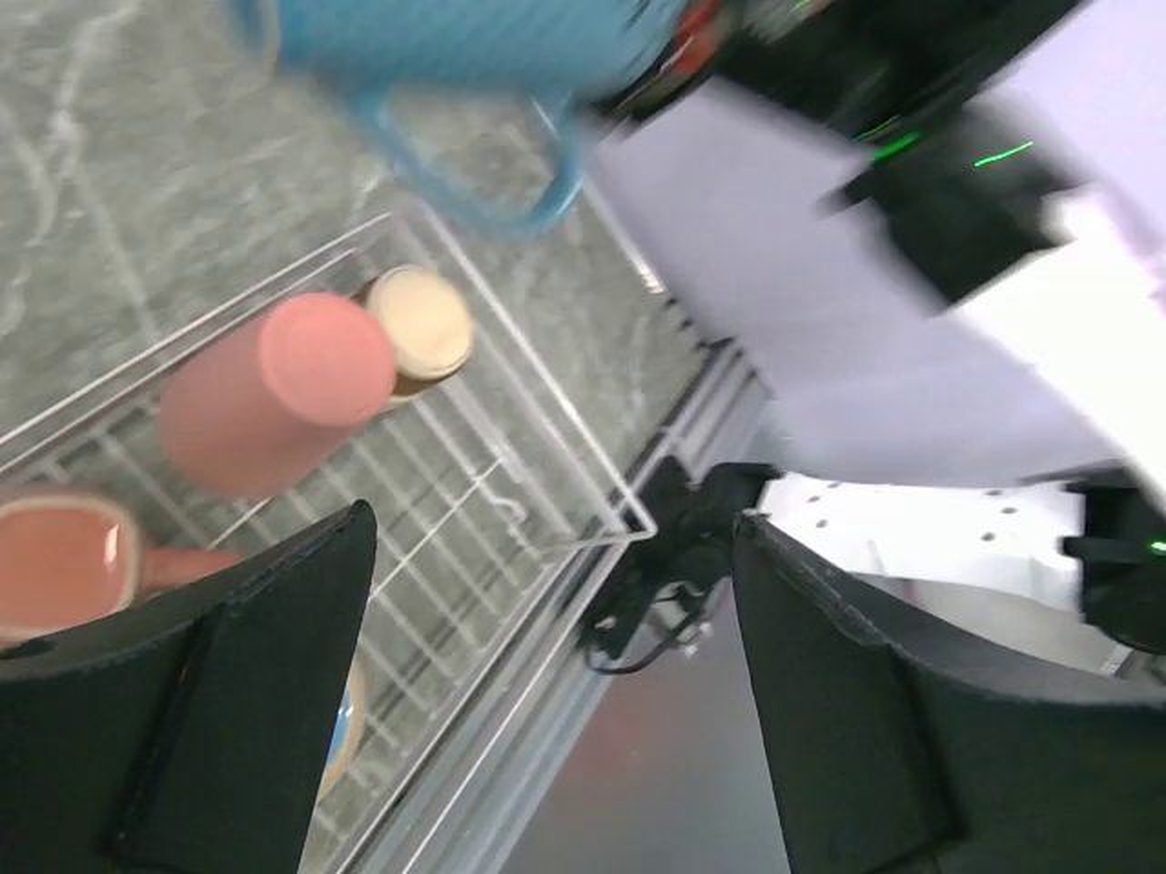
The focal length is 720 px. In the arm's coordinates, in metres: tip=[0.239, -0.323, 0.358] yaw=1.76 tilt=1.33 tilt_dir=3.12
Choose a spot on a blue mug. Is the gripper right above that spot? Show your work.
Blue mug: at (556, 53)
Where the gripper would land: (164, 636)
Error right in the image ≈ -0.004 m
Error up in the image ≈ 0.131 m
Image right, in the arm's axes = (cos(yaw), sin(yaw)) = (cos(1.76), sin(1.76)) = (-0.188, 0.982)
Image up, in the arm's axes = (-sin(yaw), cos(yaw)) = (-0.982, -0.188)
Move = error right × image right + error up × image up = -0.004 × (-0.188, 0.982) + 0.131 × (-0.982, -0.188) = (-0.128, -0.029) m
Goal = tip + move = (0.239, -0.323) + (-0.128, -0.029) = (0.111, -0.352) m
Length of the move = √((-0.128)² + (-0.029)²) = 0.131 m
Lined up (within 0.02 m)? 0.131 ≥ 0.02, so no
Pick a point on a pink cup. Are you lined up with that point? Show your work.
Pink cup: at (274, 399)
Where the gripper would land: (164, 636)
Error right in the image ≈ -0.013 m (measured parallel to the ground, though from here the point appears right of the landing spot)
Error up in the image ≈ 0.082 m
Image right, in the arm's axes = (cos(yaw), sin(yaw)) = (cos(1.76), sin(1.76)) = (-0.188, 0.982)
Image up, in the arm's axes = (-sin(yaw), cos(yaw)) = (-0.982, -0.188)
Move = error right × image right + error up × image up = -0.013 × (-0.188, 0.982) + 0.082 × (-0.982, -0.188) = (-0.078, -0.028) m
Goal = tip + move = (0.239, -0.323) + (-0.078, -0.028) = (0.161, -0.351) m
Length of the move = √((-0.078)² + (-0.028)²) = 0.083 m
Lined up (within 0.02 m)? 0.083 ≥ 0.02, so no
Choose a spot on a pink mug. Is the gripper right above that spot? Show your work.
Pink mug: at (79, 563)
Where the gripper would land: (164, 636)
Error right in the image ≈ -0.061 m
Error up in the image ≈ 0.011 m
Image right, in the arm's axes = (cos(yaw), sin(yaw)) = (cos(1.76), sin(1.76)) = (-0.188, 0.982)
Image up, in the arm's axes = (-sin(yaw), cos(yaw)) = (-0.982, -0.188)
Move = error right × image right + error up × image up = -0.061 × (-0.188, 0.982) + 0.011 × (-0.982, -0.188) = (0.001, -0.062) m
Goal = tip + move = (0.239, -0.323) + (0.001, -0.062) = (0.240, -0.385) m
Length of the move = √(0.001² + (-0.062)²) = 0.062 m
Lined up (within 0.02 m)? 0.062 ≥ 0.02, so no
